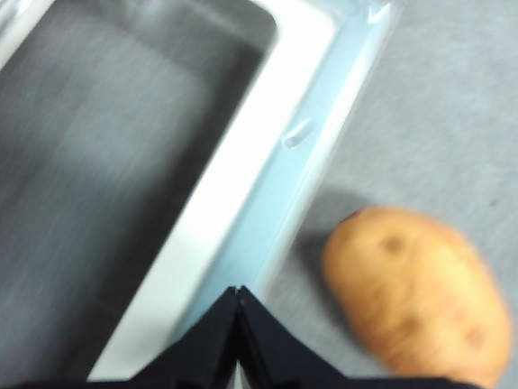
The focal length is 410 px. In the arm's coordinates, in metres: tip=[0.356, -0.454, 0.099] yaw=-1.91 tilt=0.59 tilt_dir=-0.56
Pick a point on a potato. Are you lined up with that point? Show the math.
Potato: pixel (415, 292)
Where the gripper would land: (215, 313)
Gap right in the picture ≈ 0.082 m
Gap up in the picture ≈ 0.009 m
Picture right, in the arm's axes = (cos(yaw), sin(yaw)) = (cos(-1.91), sin(-1.91)) = (-0.333, -0.943)
Picture up, in the arm's axes = (-sin(yaw), cos(yaw)) = (0.943, -0.333)
Move = gap right × picture right + gap up × picture up = 0.082 × (-0.333, -0.943) + 0.009 × (0.943, -0.333) = (-0.019, -0.080) m
Target = tip + move = (0.356, -0.454) + (-0.019, -0.080) = (0.337, -0.534) m
Distance to move = √((-0.019)² + (-0.080)²) = 0.082 m
Lined up (within 0.02 m)? 0.082 ≥ 0.02, so no
